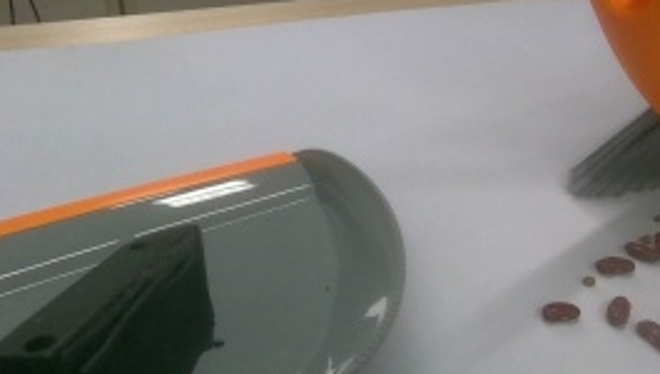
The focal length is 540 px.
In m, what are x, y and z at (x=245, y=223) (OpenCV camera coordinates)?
(-0.035, 0.015, 0.234)

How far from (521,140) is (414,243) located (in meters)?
0.120

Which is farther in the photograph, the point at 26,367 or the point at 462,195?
the point at 462,195

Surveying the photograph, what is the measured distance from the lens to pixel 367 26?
0.441m

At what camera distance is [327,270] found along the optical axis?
0.711 ft

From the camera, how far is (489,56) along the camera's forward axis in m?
0.413

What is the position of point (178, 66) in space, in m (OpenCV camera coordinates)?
(-0.093, -0.075, 0.356)

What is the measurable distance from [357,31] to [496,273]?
0.265m

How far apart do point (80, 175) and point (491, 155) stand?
0.205 m

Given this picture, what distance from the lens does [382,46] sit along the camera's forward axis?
409 mm

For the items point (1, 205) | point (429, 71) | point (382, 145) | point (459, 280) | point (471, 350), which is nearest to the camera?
point (471, 350)

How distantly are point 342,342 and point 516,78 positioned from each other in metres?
0.270

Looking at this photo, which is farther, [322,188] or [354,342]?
[322,188]

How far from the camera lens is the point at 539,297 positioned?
8.23 inches

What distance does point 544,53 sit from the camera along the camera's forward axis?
42.6 cm

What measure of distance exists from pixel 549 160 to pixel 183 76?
225mm

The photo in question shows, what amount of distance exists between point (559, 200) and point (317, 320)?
14.5 cm

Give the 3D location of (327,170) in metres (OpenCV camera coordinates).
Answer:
(0.000, -0.007, 0.250)

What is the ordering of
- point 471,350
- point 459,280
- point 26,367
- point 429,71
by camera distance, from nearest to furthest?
point 26,367 < point 471,350 < point 459,280 < point 429,71

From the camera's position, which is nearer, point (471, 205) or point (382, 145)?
point (471, 205)

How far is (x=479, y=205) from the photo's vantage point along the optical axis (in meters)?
0.257

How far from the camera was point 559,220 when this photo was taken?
25.1 centimetres

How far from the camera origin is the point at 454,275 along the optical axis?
218 millimetres
